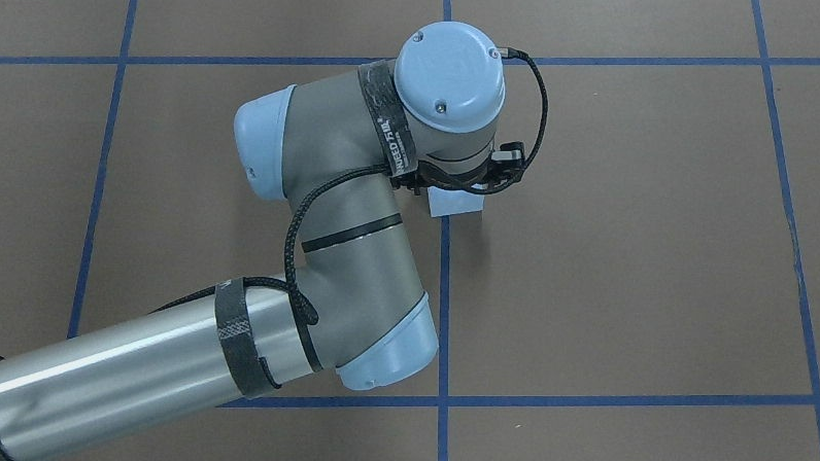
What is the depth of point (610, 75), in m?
0.894
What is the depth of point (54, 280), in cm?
79.4
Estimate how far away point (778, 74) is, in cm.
89.4
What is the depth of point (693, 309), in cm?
79.5
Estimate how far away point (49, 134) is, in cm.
85.7
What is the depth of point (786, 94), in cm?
88.9
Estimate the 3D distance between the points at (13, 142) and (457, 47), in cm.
64.4
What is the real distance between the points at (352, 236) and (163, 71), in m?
0.519
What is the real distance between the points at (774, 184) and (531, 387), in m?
0.372
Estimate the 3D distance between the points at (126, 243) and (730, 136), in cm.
71.5
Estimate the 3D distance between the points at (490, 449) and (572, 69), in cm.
45.0
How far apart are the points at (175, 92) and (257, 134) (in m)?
0.447
